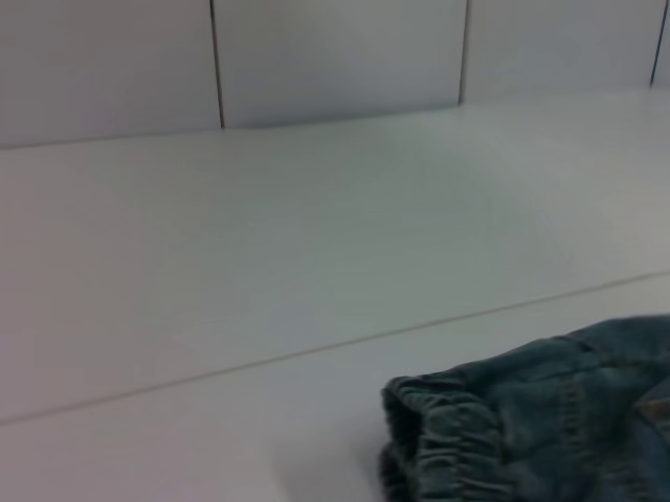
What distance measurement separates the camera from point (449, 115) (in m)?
0.99

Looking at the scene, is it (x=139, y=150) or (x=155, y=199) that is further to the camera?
(x=139, y=150)

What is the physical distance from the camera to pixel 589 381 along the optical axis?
12.65 inches

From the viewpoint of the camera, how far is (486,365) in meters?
0.32

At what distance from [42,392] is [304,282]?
0.20 meters

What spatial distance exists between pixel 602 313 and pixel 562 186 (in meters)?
0.27

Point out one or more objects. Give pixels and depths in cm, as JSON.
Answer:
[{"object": "waist", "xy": [440, 429], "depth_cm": 28.6}]

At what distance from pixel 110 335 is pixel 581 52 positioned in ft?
2.95

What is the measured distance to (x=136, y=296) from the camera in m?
0.48

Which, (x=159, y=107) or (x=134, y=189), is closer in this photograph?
(x=134, y=189)

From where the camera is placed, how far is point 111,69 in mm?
830

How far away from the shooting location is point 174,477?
0.32m

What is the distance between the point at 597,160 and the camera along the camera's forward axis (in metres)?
0.76

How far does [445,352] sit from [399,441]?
111mm

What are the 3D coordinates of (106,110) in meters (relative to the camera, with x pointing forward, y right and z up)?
(0.854, -0.294, 0.191)

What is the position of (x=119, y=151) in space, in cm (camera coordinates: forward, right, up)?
(83.2, -27.0, 13.4)

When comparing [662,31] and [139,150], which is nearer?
[139,150]

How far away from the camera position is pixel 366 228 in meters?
0.59
